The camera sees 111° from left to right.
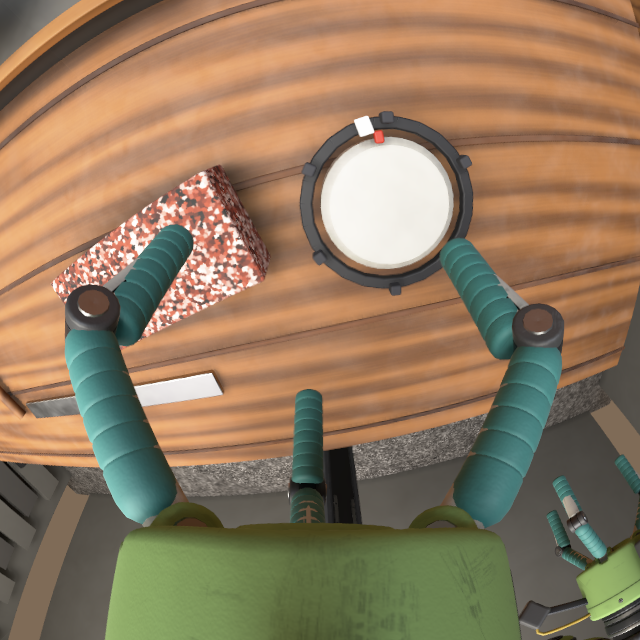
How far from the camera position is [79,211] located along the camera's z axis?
297 mm

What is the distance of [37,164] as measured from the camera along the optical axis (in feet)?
0.85

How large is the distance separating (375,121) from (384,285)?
0.15 metres

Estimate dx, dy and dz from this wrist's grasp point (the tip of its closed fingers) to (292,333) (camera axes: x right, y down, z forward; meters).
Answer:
(-0.030, 0.021, 0.257)

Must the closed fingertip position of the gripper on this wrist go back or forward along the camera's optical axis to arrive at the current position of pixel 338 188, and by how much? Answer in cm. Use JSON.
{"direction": "forward", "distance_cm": 12.7}

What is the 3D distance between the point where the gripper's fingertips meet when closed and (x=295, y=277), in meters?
0.23

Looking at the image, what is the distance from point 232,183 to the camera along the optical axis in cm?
29.9

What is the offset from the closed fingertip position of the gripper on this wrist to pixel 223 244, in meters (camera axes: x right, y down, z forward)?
(-0.079, -0.058, 0.137)

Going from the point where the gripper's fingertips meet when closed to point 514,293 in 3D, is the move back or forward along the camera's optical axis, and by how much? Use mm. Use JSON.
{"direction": "back", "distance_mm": 48}

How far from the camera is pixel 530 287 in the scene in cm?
36.5

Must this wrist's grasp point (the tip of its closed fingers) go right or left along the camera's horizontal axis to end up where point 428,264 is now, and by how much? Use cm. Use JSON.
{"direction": "right", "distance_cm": 10.3}

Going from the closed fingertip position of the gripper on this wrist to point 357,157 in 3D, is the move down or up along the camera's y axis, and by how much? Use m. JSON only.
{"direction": "up", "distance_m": 0.126}

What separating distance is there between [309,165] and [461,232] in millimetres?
148

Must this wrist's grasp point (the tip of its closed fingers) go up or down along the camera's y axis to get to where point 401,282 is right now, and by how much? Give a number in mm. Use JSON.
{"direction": "up", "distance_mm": 30}

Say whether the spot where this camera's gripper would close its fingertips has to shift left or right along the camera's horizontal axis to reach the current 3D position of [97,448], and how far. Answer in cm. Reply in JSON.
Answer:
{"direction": "left", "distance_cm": 4.0}

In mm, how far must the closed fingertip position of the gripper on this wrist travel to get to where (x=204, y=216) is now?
174

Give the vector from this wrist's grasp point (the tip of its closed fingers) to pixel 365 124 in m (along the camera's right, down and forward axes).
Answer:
(0.038, -0.147, 0.096)

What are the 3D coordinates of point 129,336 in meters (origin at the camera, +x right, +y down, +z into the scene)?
(-0.047, 0.004, 0.073)

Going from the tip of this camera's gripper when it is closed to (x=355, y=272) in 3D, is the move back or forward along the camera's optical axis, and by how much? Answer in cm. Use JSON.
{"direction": "forward", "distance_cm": 16.5}

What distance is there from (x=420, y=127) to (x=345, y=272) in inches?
5.66
